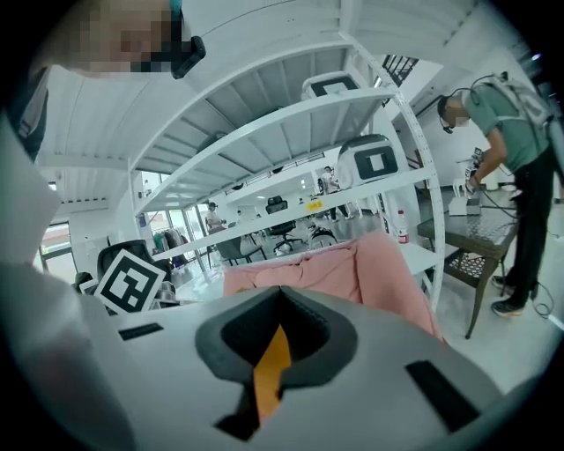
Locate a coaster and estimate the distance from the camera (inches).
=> not found
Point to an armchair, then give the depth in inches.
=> <330, 269>, 16.4 inches
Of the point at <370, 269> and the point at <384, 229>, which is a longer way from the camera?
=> point at <384, 229>
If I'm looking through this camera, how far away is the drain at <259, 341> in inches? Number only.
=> can't see any drain
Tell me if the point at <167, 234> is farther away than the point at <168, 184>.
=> yes
